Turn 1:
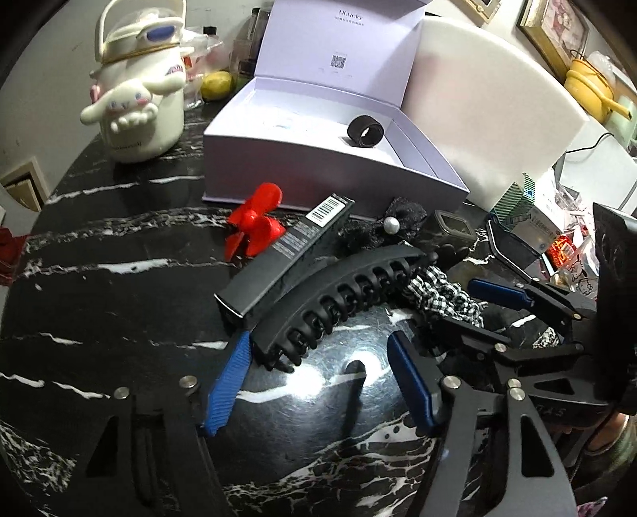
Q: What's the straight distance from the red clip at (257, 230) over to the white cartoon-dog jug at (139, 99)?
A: 15.7 cm
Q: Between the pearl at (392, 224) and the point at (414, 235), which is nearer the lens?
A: the pearl at (392, 224)
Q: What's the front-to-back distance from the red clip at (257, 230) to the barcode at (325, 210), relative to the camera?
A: 2.4 cm
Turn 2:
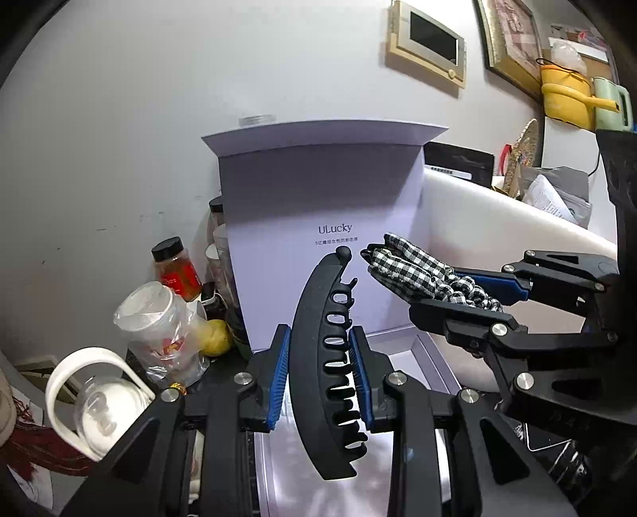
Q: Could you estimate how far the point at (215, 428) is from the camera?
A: 5.3 cm
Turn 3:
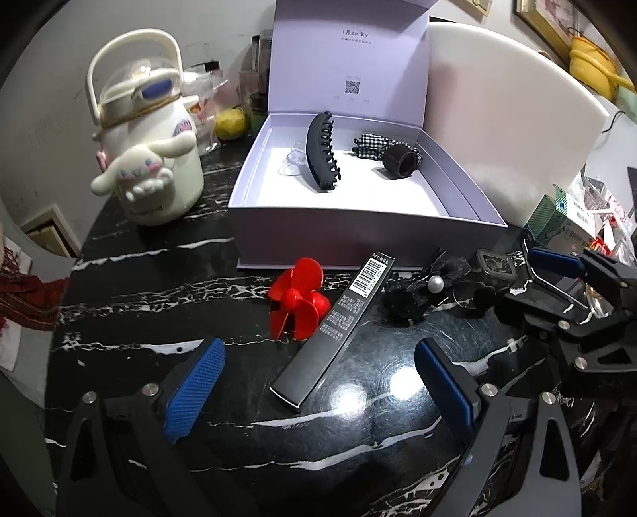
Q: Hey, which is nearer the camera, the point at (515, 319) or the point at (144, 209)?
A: the point at (515, 319)
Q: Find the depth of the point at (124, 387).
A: 11.5 cm
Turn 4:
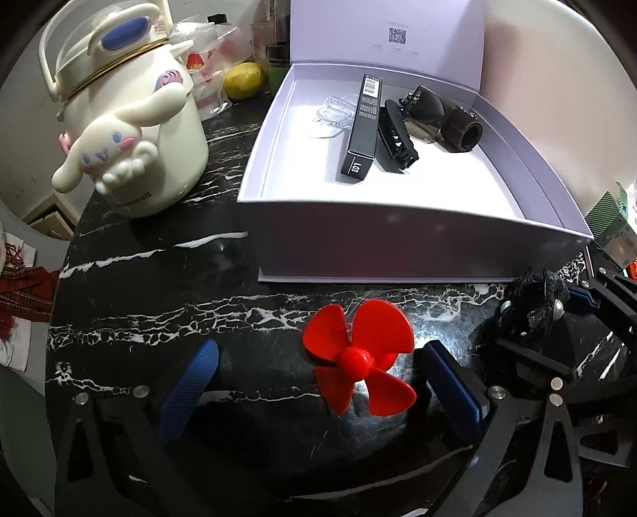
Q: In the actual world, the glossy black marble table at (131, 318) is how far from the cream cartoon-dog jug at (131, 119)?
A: 11.5 cm
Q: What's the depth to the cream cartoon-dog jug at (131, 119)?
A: 7.8 cm
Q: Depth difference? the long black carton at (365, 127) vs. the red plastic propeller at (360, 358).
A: 6.6 cm
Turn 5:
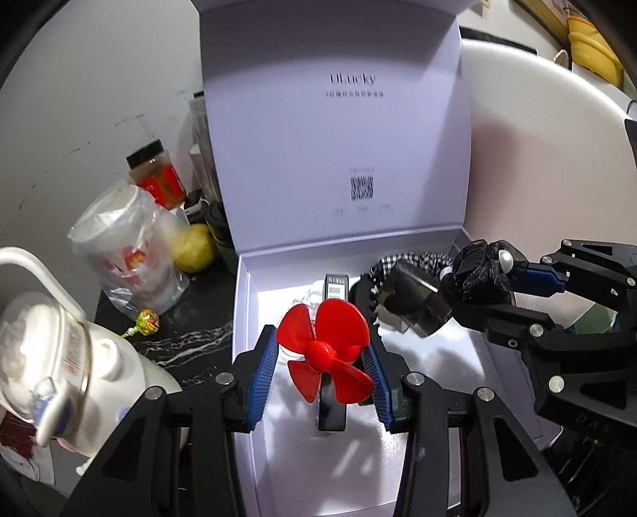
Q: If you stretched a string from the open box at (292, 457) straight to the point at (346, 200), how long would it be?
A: 20.9 cm
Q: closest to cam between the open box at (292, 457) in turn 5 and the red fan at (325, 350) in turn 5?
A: the red fan
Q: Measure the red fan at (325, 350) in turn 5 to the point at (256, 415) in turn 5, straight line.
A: 3.9 cm
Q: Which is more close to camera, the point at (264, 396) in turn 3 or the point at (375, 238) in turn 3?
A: the point at (264, 396) in turn 3
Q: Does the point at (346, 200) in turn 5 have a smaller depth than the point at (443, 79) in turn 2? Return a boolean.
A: true
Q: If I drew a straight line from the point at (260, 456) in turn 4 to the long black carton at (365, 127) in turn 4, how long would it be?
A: 20.7 cm
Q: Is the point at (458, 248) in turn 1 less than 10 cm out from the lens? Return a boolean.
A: false
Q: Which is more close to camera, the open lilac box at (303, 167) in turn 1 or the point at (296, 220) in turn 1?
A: the open lilac box at (303, 167) in turn 1
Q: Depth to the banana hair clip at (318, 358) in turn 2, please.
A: 10.5 cm
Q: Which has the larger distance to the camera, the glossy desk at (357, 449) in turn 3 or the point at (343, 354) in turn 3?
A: the point at (343, 354) in turn 3
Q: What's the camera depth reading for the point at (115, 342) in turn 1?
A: 10.0 cm
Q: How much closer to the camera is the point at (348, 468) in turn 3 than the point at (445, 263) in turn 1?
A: 7.5 cm
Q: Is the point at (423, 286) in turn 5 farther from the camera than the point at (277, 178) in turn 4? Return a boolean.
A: true
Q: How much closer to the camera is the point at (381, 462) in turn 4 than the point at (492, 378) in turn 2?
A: 15.3 cm
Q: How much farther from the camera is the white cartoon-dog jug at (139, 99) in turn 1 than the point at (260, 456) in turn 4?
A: 3.3 cm
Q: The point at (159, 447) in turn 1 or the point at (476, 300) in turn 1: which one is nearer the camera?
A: the point at (159, 447) in turn 1
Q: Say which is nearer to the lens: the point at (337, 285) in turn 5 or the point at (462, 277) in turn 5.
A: the point at (462, 277) in turn 5
